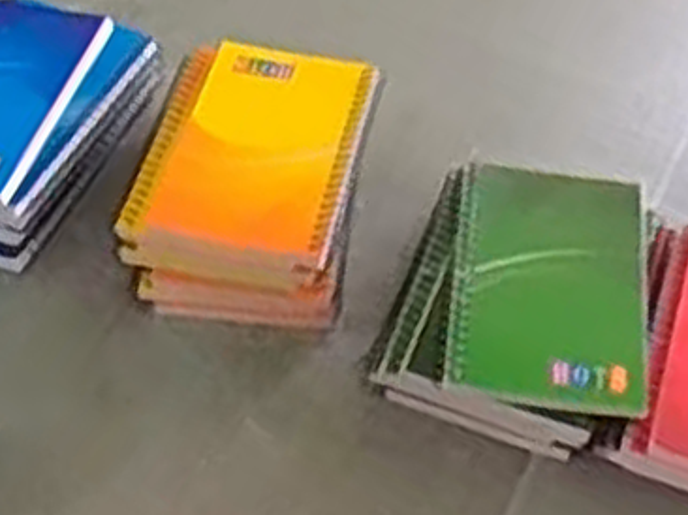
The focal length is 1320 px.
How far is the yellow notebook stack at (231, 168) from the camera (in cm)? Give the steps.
Edge pixels: (264, 46), (215, 319)
Real size ≈ 13.2 cm
Apparent size = √((264 - 215)² + (319 - 46)²) = 277 px
Depth = focal length · real size / apparent size = 1320 · 13.2 / 277 = 62.9 cm
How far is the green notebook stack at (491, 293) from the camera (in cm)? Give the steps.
Edge pixels: (523, 167), (523, 451)
Real size ≈ 12.5 cm
Apparent size = 451 - 167 = 284 px
Depth = focal length · real size / apparent size = 1320 · 12.5 / 284 = 58.1 cm
